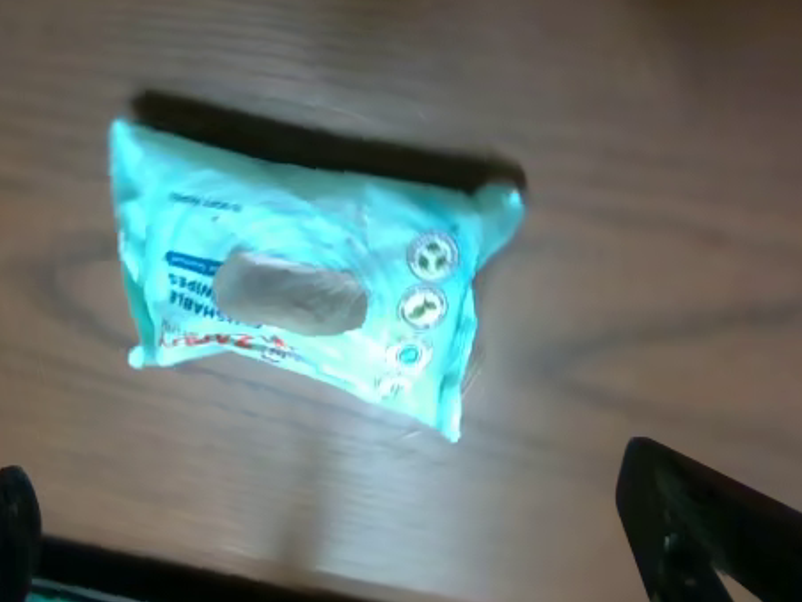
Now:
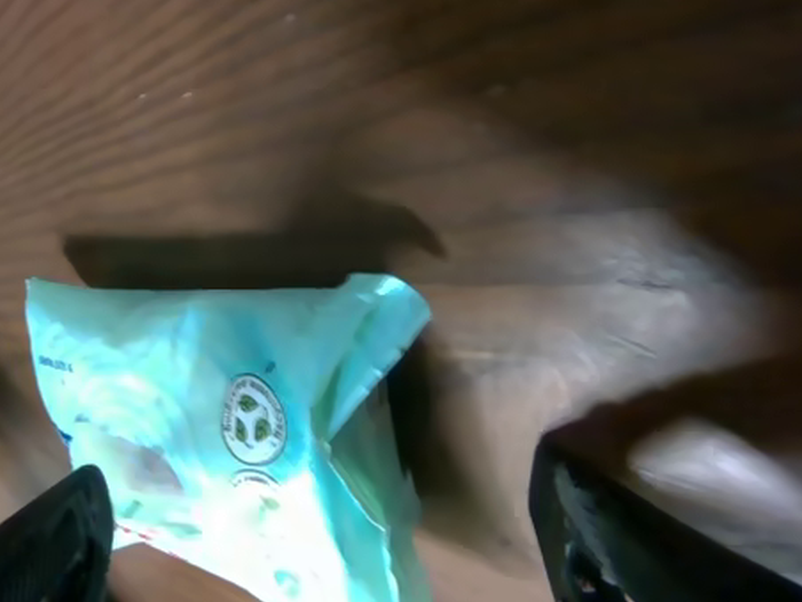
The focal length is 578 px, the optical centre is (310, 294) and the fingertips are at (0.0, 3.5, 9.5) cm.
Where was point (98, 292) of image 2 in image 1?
[223, 150]
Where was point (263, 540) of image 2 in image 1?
[410, 328]
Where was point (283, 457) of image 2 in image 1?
[452, 279]
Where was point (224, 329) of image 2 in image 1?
[407, 201]
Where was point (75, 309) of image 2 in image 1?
[223, 162]
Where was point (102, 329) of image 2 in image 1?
[276, 184]
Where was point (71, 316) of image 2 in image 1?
[225, 167]
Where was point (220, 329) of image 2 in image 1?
[404, 201]
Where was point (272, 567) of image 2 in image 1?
[402, 345]
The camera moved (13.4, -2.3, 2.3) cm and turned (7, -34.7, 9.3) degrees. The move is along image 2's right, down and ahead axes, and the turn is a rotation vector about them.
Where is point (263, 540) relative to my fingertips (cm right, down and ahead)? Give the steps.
Match in image 1: (410, 328)
Lens distortion: small
With the camera's turn undone = (410, 328) rotated by (-7, 34.7, -9.3) degrees = (898, 369)
Parallax in x = 898 - 263 = 635 px
Pixels from centre = 898 - 310 = 588 px
Depth = (focal length * move right - pixels from centre * move ahead) / parallax = (578 * 13.4 - 588 * 2.3) / 635 = (7745.2 - 1352.4) / 635 = 6392.8 / 635 = 10.1 cm
Right of the camera = (x - centre x) * depth / focal length = (263 - 310) * 10.1 / 578 = -0.8 cm
Down from the camera = (y - centre y) * depth / focal length = (540 - 294) * 10.1 / 578 = 4.3 cm
Offset = (right, down, depth) - fingertips = (-0.8, 4.3, 10.1) - (0.0, 3.5, 9.5) = (-0.8, 0.8, 0.6) cm
Between the fingers? maybe
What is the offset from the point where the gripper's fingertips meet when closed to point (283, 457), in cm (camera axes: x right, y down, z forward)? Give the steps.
Match in image 1: (452, 279)
Lens distortion: small
With the camera's turn undone = (452, 279) rotated by (-7, 34.7, -9.3) degrees = (962, 290)
Parallax in x = 962 - 283 = 679 px
Pixels from centre = 962 - 310 = 652 px
Depth = (focal length * move right - pixels from centre * move ahead) / parallax = (578 * 13.4 - 652 * 2.3) / 679 = (7745.2 - 1499.6) / 679 = 6245.6 / 679 = 9.2 cm
Right of the camera = (x - centre x) * depth / focal length = (283 - 310) * 9.2 / 578 = -0.4 cm
Down from the camera = (y - centre y) * depth / focal length = (457 - 294) * 9.2 / 578 = 2.6 cm
Offset = (right, down, depth) - fingertips = (-0.4, 2.6, 9.2) - (0.0, 3.5, 9.5) = (-0.4, -0.9, -0.3) cm
Between the fingers? yes
